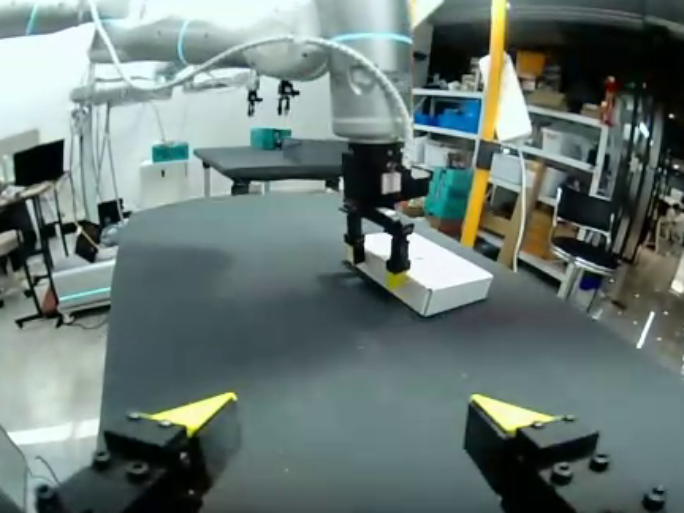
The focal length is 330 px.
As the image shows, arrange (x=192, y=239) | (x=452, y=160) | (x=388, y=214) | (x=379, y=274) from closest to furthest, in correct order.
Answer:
(x=388, y=214) → (x=379, y=274) → (x=192, y=239) → (x=452, y=160)

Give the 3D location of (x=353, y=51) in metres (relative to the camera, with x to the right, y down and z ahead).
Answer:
(0.011, -0.215, 0.300)

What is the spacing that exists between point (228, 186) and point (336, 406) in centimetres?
334.5

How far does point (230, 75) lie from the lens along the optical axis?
199.3 cm

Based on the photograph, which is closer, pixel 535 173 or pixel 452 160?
pixel 535 173

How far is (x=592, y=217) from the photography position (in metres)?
1.312

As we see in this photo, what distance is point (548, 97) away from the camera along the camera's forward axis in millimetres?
1962

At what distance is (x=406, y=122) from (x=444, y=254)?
0.855 ft

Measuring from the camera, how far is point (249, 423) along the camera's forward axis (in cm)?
24.8

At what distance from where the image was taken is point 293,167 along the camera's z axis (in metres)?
1.571

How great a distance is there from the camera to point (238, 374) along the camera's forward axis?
0.991ft

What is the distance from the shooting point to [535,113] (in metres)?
2.149

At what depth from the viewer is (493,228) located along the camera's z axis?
2.846m

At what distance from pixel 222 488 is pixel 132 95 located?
70.83 inches

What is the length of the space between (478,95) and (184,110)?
270.5 centimetres

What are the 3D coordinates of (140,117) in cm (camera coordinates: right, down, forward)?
(-181.9, -127.1, 240.6)

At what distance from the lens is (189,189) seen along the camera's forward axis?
2.820 meters

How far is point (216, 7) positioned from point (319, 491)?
3.735m

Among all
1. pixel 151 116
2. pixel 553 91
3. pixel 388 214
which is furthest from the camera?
pixel 151 116

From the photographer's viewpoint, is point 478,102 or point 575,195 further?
point 478,102

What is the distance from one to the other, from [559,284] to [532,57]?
196.6cm

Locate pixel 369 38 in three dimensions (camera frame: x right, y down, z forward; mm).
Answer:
(28, -231, 296)

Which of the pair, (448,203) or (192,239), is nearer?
(192,239)
